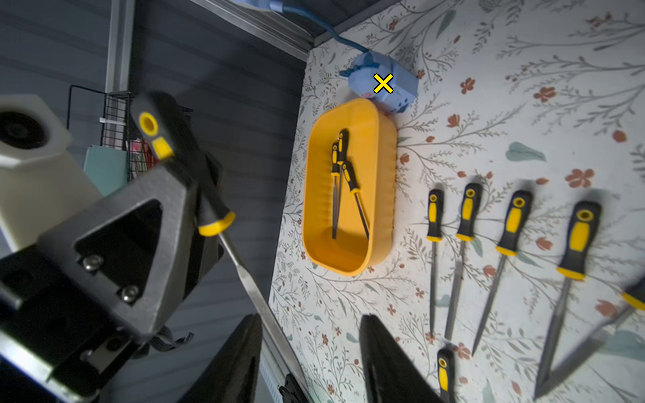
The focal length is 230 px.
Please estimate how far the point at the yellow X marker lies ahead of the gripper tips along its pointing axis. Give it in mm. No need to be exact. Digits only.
270
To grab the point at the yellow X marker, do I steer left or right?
right
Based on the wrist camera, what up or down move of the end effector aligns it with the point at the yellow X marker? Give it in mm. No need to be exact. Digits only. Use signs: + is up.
80
